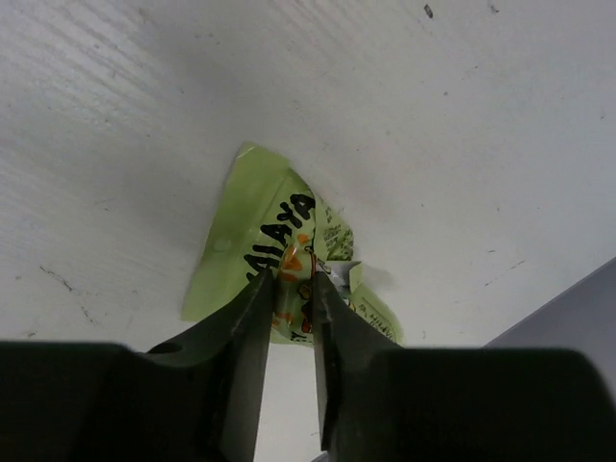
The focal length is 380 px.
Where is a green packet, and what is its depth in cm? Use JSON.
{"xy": [272, 223], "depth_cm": 14.0}
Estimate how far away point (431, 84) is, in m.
0.12
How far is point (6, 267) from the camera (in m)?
0.14
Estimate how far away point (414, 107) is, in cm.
12.8
